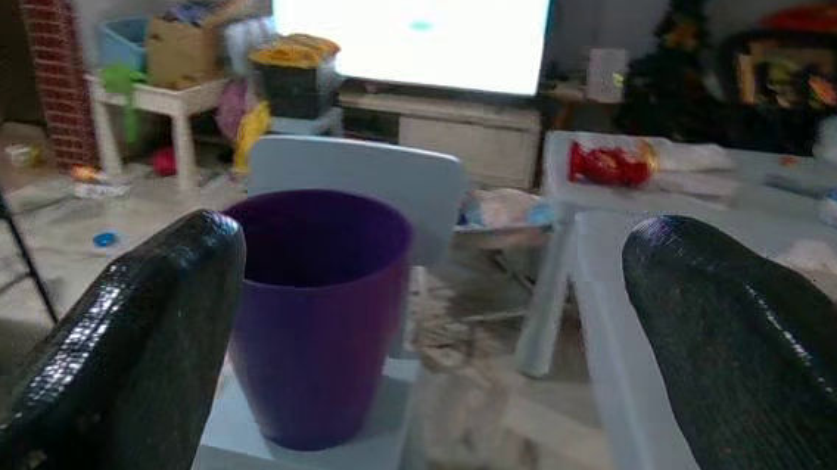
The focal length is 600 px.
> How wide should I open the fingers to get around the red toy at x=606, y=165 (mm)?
80
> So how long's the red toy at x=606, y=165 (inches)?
6.7
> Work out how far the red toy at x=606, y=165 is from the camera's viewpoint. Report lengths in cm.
127.7
